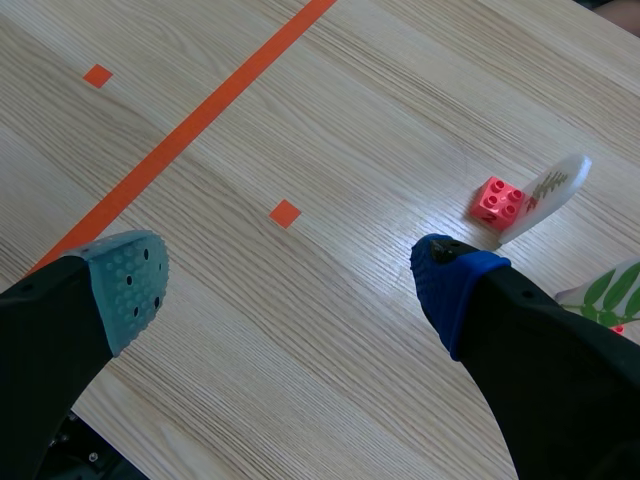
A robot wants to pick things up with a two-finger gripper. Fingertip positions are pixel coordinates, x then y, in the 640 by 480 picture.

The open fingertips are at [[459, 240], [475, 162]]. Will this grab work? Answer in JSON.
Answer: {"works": false, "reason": "slips"}

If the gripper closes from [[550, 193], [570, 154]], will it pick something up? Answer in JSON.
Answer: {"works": false, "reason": "finger_hits_object"}

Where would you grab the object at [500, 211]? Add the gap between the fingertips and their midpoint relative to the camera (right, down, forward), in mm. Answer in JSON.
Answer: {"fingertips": [[528, 177], [582, 196]], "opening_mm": 42, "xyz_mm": [167, -38, 282]}

